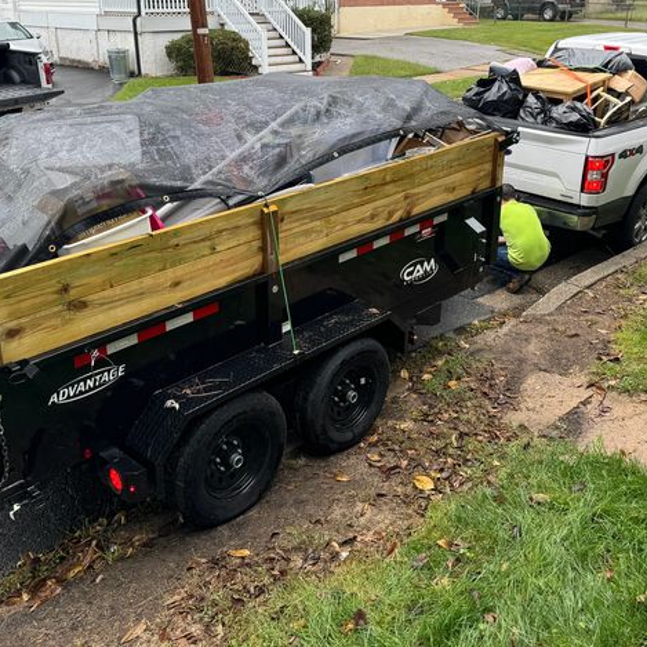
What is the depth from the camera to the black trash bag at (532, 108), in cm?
715.2
